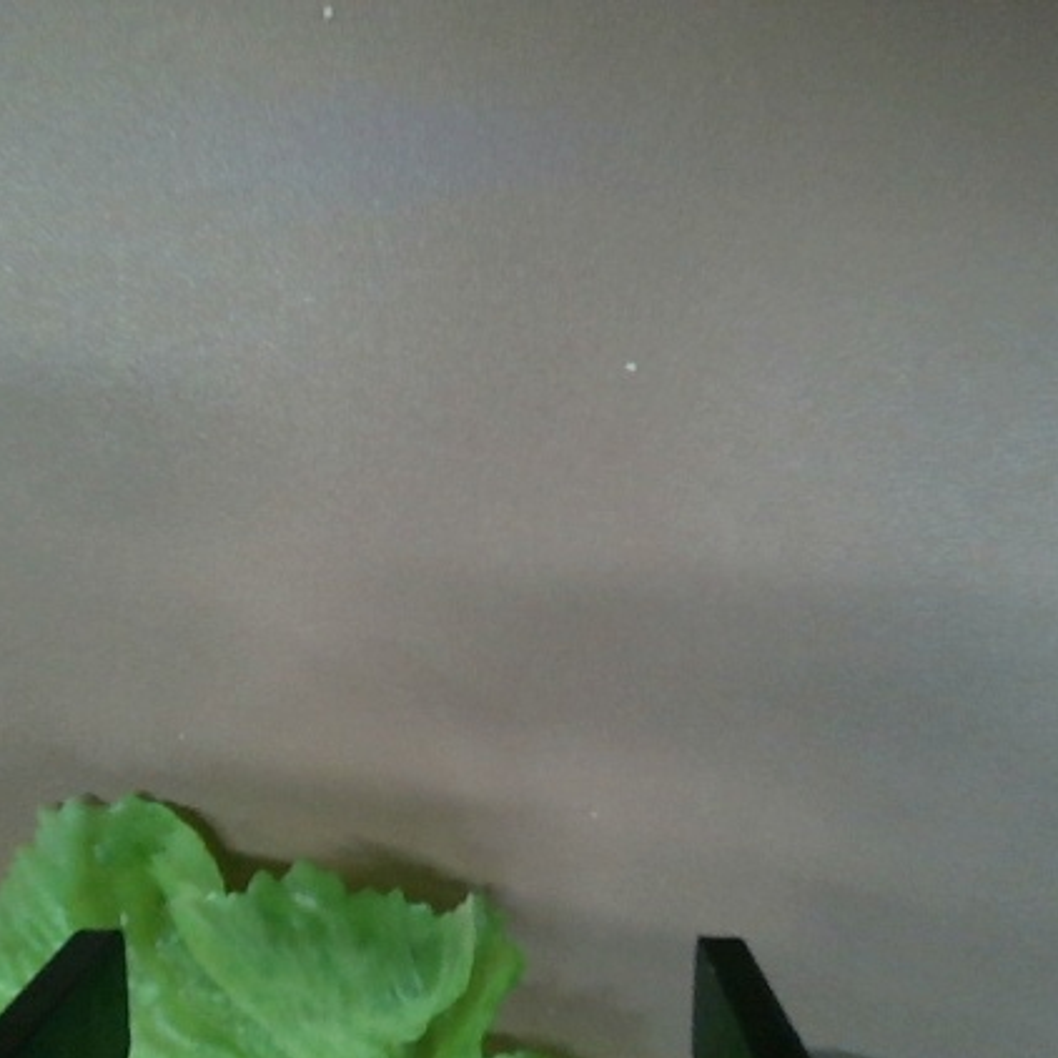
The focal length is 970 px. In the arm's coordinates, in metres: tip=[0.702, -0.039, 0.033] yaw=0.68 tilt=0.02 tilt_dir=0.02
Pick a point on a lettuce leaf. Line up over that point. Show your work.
Lettuce leaf: pixel (312, 1014)
Going straight down, the gripper lands at: (422, 915)
Error right in the image ~ -0.020 m
Error up in the image ~ -0.016 m
Image right, in the arm's axes = (cos(yaw), sin(yaw)) = (cos(0.68), sin(0.68)) = (0.778, 0.629)
Image up, in the arm's axes = (-sin(yaw), cos(yaw)) = (-0.629, 0.778)
Move = error right * image right + error up * image up = -0.020 * (0.778, 0.629) + (-0.016) * (-0.629, 0.778) = (-0.005, -0.025) m
Target = tip + move = (0.702, -0.039) + (-0.005, -0.025) = (0.697, -0.064) m
Distance to move = sqrt((-0.005)**2 + (-0.025)**2) = 0.025 m
Lined up to begin with (within 0.02 m)? 0.025 >= 0.02, so no
